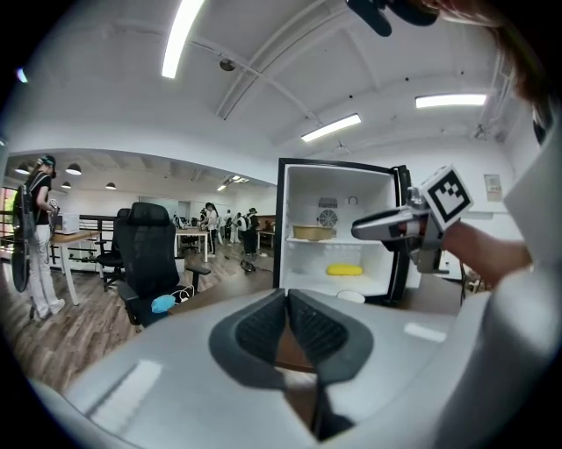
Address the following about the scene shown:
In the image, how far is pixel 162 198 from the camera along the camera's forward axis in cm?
360.8

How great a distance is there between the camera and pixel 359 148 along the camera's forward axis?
3.00 m

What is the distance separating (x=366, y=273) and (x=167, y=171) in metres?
5.75

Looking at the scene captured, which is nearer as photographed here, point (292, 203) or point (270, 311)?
point (270, 311)

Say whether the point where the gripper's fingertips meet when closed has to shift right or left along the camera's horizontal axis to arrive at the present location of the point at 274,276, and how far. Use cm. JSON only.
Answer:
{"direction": "left", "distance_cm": 3.4}

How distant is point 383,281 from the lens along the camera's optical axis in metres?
0.39

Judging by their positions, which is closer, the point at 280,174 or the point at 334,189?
the point at 280,174

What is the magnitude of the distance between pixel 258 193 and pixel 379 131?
438.2 centimetres

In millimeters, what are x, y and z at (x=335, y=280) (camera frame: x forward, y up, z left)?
(506, -234, -217)

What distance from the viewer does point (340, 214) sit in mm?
591

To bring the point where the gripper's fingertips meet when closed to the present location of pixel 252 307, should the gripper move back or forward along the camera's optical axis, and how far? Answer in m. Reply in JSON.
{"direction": "back", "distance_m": 0.039}

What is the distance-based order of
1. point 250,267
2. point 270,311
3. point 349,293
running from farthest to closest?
point 250,267, point 349,293, point 270,311

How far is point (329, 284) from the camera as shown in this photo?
468 millimetres

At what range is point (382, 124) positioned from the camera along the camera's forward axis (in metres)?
2.08

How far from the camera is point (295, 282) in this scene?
480 millimetres

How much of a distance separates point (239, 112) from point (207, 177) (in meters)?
3.16

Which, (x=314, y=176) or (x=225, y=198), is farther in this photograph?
(x=225, y=198)

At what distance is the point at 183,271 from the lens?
219.9cm

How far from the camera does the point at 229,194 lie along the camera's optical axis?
5.33 meters

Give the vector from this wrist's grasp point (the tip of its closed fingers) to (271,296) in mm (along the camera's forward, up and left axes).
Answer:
(-19, -1, 16)

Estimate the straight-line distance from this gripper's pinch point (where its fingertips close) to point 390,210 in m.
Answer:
0.23

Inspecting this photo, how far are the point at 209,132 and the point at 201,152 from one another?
0.50 m

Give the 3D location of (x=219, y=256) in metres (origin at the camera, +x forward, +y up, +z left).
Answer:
(3.671, -0.972, 1.893)

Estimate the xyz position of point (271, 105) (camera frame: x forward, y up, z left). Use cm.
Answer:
(223.8, 250.1, 22.9)

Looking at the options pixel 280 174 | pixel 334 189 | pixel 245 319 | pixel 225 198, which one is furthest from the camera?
pixel 225 198

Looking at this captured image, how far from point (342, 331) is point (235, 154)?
349.2 cm

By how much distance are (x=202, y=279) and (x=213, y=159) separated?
2450 mm
